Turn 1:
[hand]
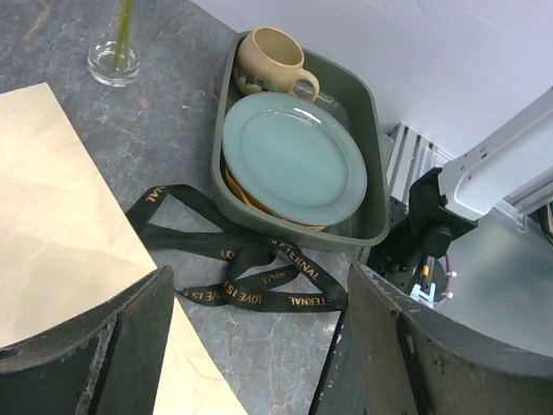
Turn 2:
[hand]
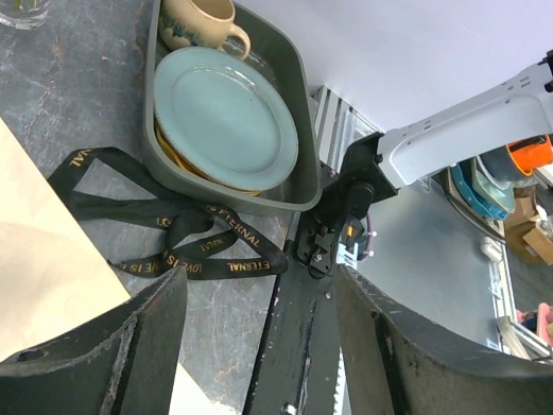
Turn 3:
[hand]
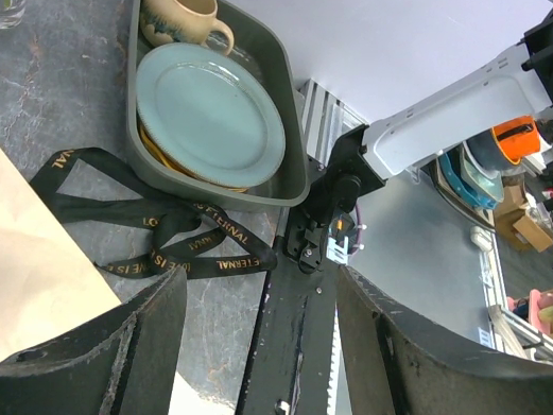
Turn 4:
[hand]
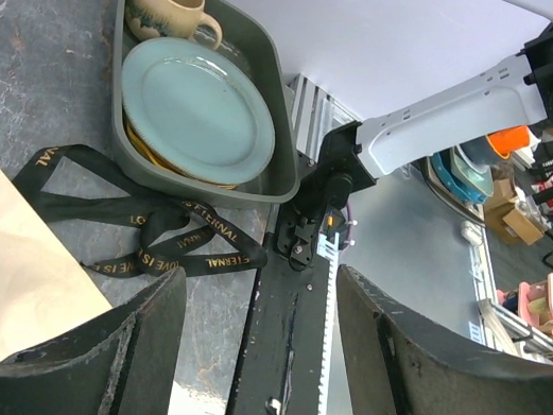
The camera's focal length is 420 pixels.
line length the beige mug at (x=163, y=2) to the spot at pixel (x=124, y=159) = 22.6 cm
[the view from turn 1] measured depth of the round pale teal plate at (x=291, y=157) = 59.0 cm
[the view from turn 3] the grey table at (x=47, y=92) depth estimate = 46.8 cm
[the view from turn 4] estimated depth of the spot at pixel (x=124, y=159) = 43.8 cm
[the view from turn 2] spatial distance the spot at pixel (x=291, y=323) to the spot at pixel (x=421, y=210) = 43.8 cm
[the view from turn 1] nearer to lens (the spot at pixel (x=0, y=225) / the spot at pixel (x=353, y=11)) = the spot at pixel (x=0, y=225)
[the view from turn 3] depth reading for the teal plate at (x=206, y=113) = 55.8 cm
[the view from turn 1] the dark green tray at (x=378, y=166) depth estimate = 62.3 cm
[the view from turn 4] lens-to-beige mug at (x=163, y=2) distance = 52.7 cm
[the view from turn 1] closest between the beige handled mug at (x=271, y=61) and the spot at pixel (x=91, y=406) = the spot at pixel (x=91, y=406)
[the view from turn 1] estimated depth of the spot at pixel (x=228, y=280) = 46.0 cm
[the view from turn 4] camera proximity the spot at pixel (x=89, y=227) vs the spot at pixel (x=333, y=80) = the spot at pixel (x=89, y=227)
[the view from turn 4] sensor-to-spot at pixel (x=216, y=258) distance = 49.9 cm
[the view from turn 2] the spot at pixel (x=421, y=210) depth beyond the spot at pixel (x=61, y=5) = 30.6 cm
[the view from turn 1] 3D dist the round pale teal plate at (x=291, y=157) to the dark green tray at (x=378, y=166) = 13.4 cm
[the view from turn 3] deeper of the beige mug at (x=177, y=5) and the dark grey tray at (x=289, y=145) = the dark grey tray
